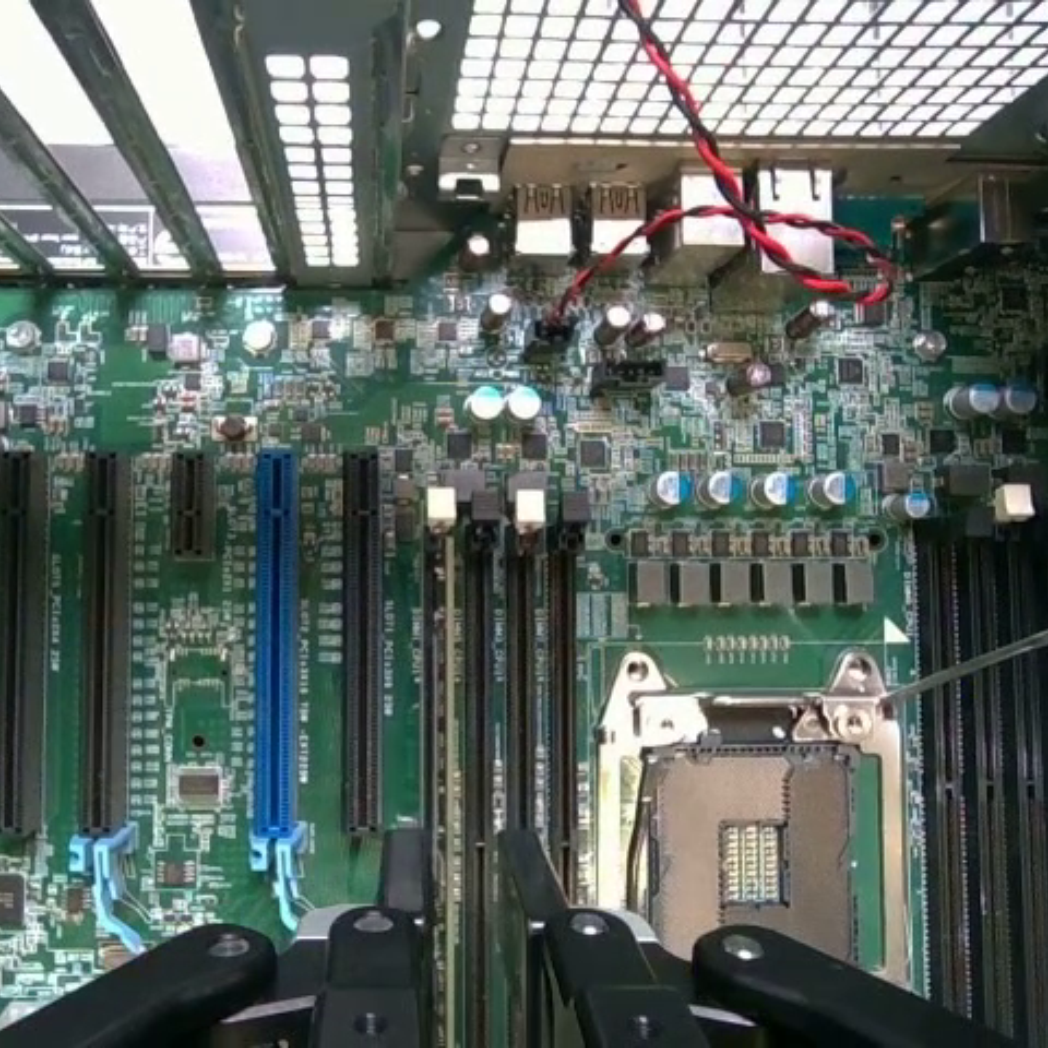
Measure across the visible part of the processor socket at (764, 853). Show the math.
Physical size ~ 5.1 cm
Opposite edges: (645, 853), (850, 853)
Size in the image = 850 - 645 = 205 px
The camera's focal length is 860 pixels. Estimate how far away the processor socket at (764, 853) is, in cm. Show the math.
Depth = focal length * physical size / size in the image = 860 * 5.1 / 205 = 21.4 cm
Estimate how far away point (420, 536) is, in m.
0.21
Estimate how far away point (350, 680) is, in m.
0.21
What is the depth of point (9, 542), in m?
0.20
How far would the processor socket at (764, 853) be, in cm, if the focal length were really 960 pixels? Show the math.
Depth = focal length * physical size / size in the image = 960 * 5.1 / 205 = 23.9 cm
